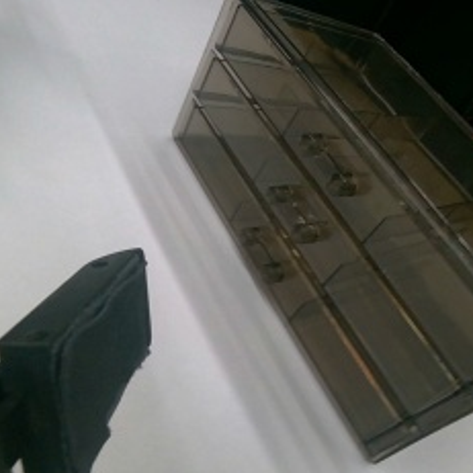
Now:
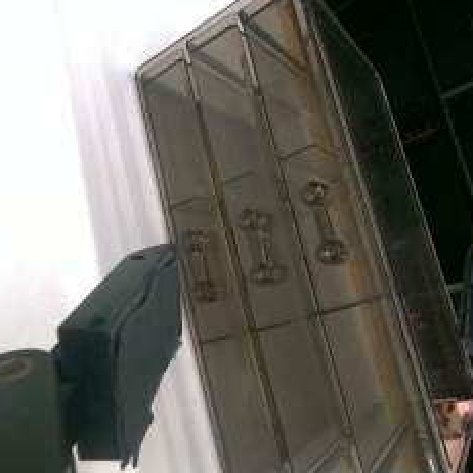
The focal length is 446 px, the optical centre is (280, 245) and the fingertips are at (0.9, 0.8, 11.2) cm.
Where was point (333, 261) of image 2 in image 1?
[348, 192]
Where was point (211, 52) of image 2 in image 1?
[211, 88]
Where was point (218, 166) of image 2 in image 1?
[246, 170]
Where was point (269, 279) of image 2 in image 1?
[308, 235]
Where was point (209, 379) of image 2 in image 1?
[309, 350]
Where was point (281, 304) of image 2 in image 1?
[334, 256]
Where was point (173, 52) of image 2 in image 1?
[188, 103]
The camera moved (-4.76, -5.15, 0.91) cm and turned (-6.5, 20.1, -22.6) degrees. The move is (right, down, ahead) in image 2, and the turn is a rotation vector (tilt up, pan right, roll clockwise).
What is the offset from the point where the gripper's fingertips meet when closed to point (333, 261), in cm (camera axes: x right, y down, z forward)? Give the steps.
In image 1: (348, 192)
Lens distortion: small
With the camera's turn undone = (348, 192) rotated by (6.5, -20.1, 22.6) degrees = (219, 141)
Parallax in y = 141 - 261 = -120 px
Pixels from centre = 141 - 245 = -104 px
Depth = (focal length * move down - pixels from centre * move ahead) / parallax = (446 * (-5.15) - (-104) * 0.91) / (-120) = (-2296.9 - (-94.64)) / (-120) = -2202.26 / (-120) = 18.4 cm
Right of the camera = (x - centre x) * depth / focal length = (333 - 280) * 18.4 / 446 = 2.2 cm
Down from the camera = (y - centre y) * depth / focal length = (261 - 245) * 18.4 / 446 = 0.7 cm
From the fingertips = (right, down, depth) - fingertips = (2.2, 0.7, 18.4) - (0.9, 0.8, 11.2) = (1.3, -0.1, 7.2) cm
Would the fingertips close on that exact spot? no
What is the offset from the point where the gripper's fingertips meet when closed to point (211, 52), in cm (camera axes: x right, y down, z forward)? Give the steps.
In image 1: (211, 88)
Lens distortion: small
With the camera's turn undone = (211, 88) rotated by (6.5, -20.1, 22.6) degrees = (122, -41)
Parallax in y = -41 - 52 = -93 px
Pixels from centre = -41 - 245 = -286 px
Depth = (focal length * move down - pixels from centre * move ahead) / parallax = (446 * (-5.15) - (-286) * 0.91) / (-93) = (-2296.9 - (-260.26)) / (-93) = -2036.64 / (-93) = 21.9 cm
Right of the camera = (x - centre x) * depth / focal length = (211 - 280) * 21.9 / 446 = -3.4 cm
Down from the camera = (y - centre y) * depth / focal length = (52 - 245) * 21.9 / 446 = -9.5 cm
From the fingertips = (right, down, depth) - fingertips = (-3.4, -9.5, 21.9) - (0.9, 0.8, 11.2) = (-4.3, -10.3, 10.7) cm
Would the fingertips close on that exact spot? no
